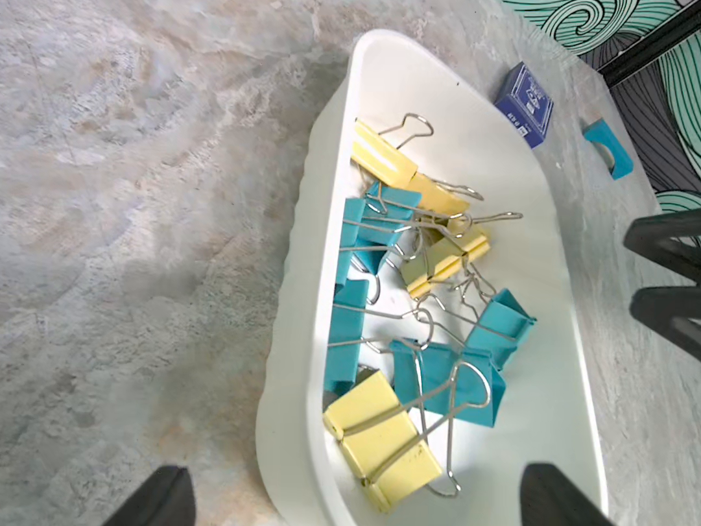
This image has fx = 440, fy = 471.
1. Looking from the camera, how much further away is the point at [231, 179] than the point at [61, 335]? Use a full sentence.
Relative to the point at [61, 335], the point at [231, 179] is further back by 2.5 in.
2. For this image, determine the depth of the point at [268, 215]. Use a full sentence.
From the look of it, the point at [268, 215] is 8.8 in from the camera.
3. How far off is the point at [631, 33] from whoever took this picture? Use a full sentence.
Seen from the camera, the point at [631, 33] lies at a depth of 28.1 in.
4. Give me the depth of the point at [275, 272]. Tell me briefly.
The point at [275, 272] sits 8.4 in from the camera.
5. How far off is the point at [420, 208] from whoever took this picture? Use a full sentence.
The z-distance from the camera to the point at [420, 208] is 11.1 in.
